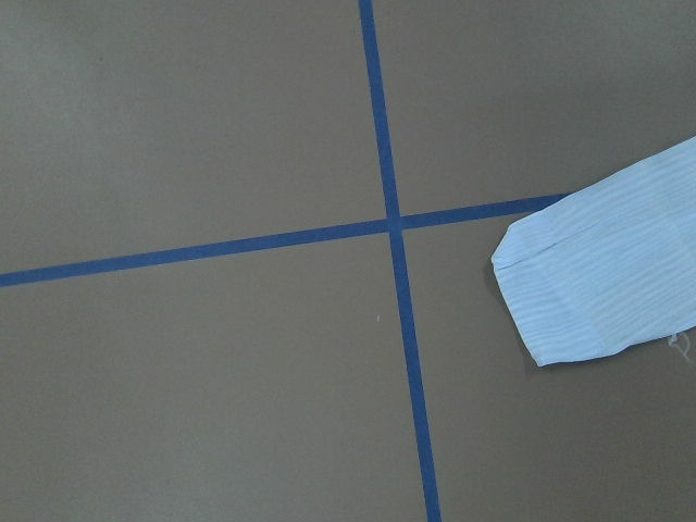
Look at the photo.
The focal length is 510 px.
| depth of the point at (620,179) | 14.3 in |
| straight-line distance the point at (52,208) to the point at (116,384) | 5.7 in |
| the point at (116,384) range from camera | 15.1 in |
